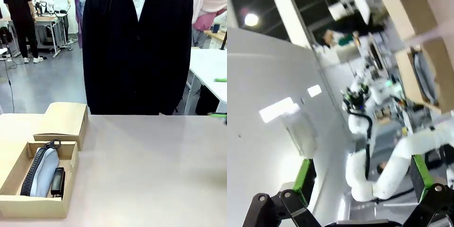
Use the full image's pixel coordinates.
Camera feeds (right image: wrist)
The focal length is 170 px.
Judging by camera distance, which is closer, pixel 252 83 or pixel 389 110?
pixel 252 83

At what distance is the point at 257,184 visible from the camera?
169.2 centimetres

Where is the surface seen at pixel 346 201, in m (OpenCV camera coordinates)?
(0.113, 2.021, 3.604)

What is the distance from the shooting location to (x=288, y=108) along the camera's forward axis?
9.889 ft

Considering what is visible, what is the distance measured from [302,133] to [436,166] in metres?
2.556

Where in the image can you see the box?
(449, 90)

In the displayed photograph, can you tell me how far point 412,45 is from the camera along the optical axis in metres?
0.734

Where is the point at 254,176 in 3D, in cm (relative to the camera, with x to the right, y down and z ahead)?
(-99.0, 70.5, 171.6)

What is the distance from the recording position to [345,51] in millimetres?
5791

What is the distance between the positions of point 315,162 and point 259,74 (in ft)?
6.199

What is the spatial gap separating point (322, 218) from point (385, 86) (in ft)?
7.849

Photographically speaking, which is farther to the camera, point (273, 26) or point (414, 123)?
point (273, 26)

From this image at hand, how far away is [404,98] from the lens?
2274mm

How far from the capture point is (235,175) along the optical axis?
1463 millimetres

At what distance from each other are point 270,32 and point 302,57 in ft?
5.751

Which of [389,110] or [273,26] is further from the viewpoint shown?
[273,26]

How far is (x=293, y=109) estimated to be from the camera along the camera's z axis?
3.187m

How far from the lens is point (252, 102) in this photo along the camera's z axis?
2.146 m
